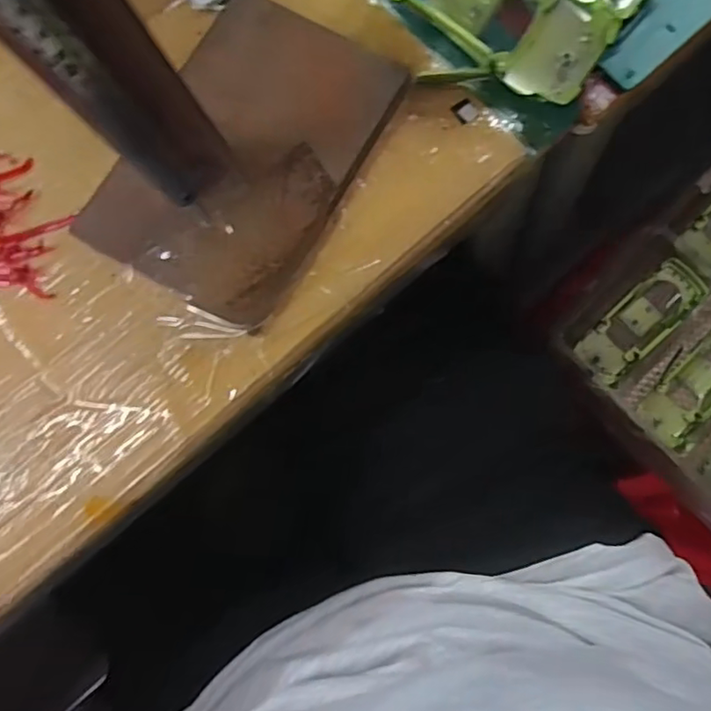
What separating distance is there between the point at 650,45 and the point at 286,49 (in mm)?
188

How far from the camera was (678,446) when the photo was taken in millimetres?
508

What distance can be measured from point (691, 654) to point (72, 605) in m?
0.385

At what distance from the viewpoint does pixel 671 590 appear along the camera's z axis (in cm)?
37.4

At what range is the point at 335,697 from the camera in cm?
32.0

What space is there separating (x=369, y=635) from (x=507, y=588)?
88 mm

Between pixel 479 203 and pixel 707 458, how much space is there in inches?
15.63

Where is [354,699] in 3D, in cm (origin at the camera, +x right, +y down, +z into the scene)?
(0.3, 18.0, 31.2)

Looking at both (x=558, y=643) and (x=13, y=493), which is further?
(x=558, y=643)

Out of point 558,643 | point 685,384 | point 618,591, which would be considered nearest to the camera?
point 558,643

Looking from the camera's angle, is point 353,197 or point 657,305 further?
point 657,305

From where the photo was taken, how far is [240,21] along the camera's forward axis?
11.93 inches

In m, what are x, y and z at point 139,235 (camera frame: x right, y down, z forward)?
(-0.095, -0.056, 0.286)

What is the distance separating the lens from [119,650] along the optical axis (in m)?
0.412

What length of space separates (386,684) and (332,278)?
8.64 inches

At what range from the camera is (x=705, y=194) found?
20.78 inches

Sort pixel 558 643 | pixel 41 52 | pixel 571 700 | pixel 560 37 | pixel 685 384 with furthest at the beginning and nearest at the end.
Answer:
pixel 685 384 → pixel 558 643 → pixel 560 37 → pixel 571 700 → pixel 41 52

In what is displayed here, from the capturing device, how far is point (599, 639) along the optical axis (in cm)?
33.2

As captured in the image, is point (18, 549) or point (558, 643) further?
point (558, 643)

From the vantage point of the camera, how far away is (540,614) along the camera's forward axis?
0.343 meters

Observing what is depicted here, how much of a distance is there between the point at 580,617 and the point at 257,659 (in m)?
0.204

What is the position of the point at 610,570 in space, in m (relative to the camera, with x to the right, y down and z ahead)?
(0.170, 0.141, 0.363)

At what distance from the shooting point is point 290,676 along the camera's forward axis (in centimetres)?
35.1
